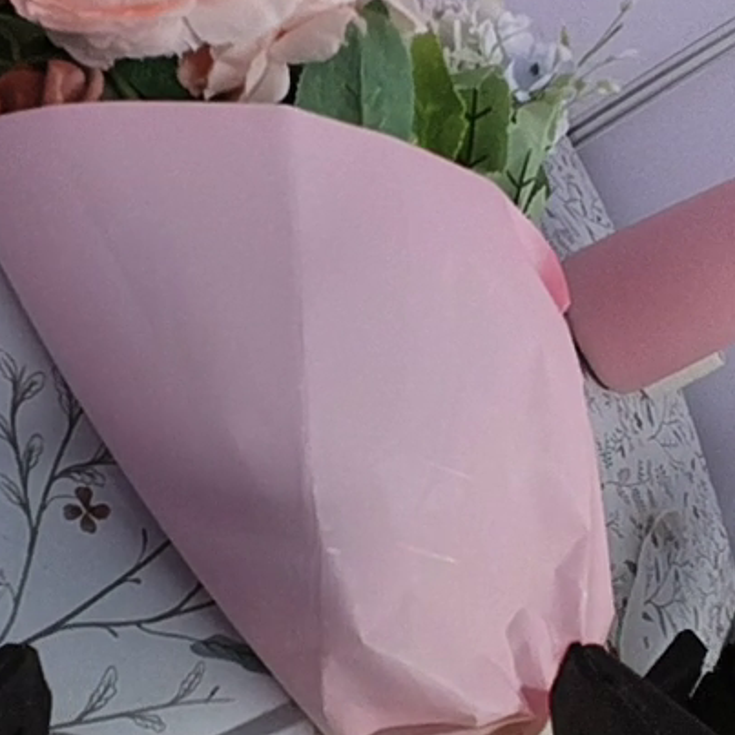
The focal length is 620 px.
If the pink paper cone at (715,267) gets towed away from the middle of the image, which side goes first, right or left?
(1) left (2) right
2
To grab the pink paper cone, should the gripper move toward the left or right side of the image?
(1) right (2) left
1
